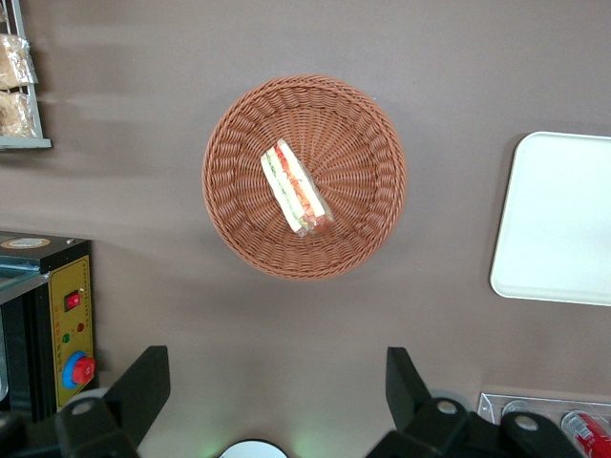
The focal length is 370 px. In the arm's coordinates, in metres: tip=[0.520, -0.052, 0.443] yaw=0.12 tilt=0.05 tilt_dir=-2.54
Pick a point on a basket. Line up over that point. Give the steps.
Basket: at (368, 224)
Going straight down, the gripper lands at: (307, 229)
Offset right in the picture: about 0.088 m
Offset up in the picture: about -0.012 m
Picture right, in the arm's axes = (cos(yaw), sin(yaw)) = (cos(0.12), sin(0.12)) = (0.993, 0.120)
Picture up, in the arm's axes = (-sin(yaw), cos(yaw)) = (-0.120, 0.993)
Move = offset right * picture right + offset up * picture up = 0.088 * (0.993, 0.120) + (-0.012) * (-0.120, 0.993) = (0.089, -0.001) m
Goal = tip + move = (0.520, -0.052) + (0.089, -0.001) = (0.609, -0.053) m
Length of the move = sqrt(0.089^2 + (-0.001)^2) = 0.089 m
Lined up already (within 0.02 m)? 0.089 >= 0.02, so no
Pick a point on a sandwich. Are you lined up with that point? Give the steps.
Sandwich: at (297, 189)
Going straight down, the gripper lands at: (307, 229)
Offset right in the picture: about -0.014 m
Offset up in the picture: about 0.048 m
Picture right, in the arm's axes = (cos(yaw), sin(yaw)) = (cos(0.12), sin(0.12)) = (0.993, 0.120)
Picture up, in the arm's axes = (-sin(yaw), cos(yaw)) = (-0.120, 0.993)
Move = offset right * picture right + offset up * picture up = -0.014 * (0.993, 0.120) + 0.048 * (-0.120, 0.993) = (-0.020, 0.046) m
Goal = tip + move = (0.520, -0.052) + (-0.020, 0.046) = (0.500, -0.006) m
Length of the move = sqrt((-0.020)^2 + 0.046^2) = 0.050 m
Lined up (within 0.02 m)? 0.050 >= 0.02, so no
